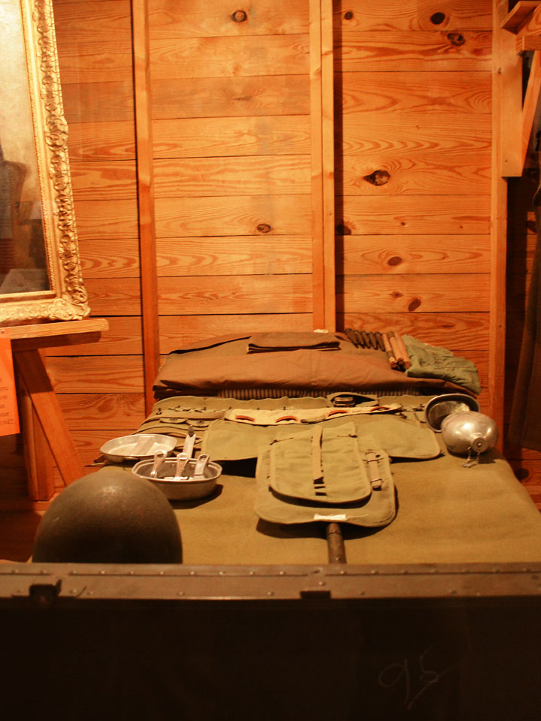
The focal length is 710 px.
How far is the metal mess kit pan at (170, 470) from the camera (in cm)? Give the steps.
Opposite edges: (132, 472), (196, 437)
Physical span ~ 17.2 cm
Span in the image = sqrt((196 - 132)**2 + (472 - 437)**2) = 73 px
Depth = focal length * physical span / span in the image = 710 * 17.2 / 73 = 167.3 cm
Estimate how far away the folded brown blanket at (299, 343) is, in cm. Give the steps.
Opposite edges: (248, 343), (338, 339)
Physical span ~ 32.0 cm
Span in the image = sqrt((338 - 248)**2 + (343 - 339)**2) = 90 px
Depth = focal length * physical span / span in the image = 710 * 32.0 / 90 = 252.4 cm
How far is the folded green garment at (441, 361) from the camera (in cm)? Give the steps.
Opposite edges: (402, 336), (480, 392)
Physical span ~ 32.1 cm
Span in the image = sqrt((480 - 402)**2 + (392 - 336)**2) = 96 px
Depth = focal length * physical span / span in the image = 710 * 32.1 / 96 = 237.4 cm
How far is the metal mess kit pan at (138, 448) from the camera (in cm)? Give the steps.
Opposite edges: (101, 452), (176, 440)
Physical span ~ 19.9 cm
Span in the image = sqrt((176 - 101)**2 + (452 - 440)**2) = 76 px
Depth = focal length * physical span / span in the image = 710 * 19.9 / 76 = 185.9 cm
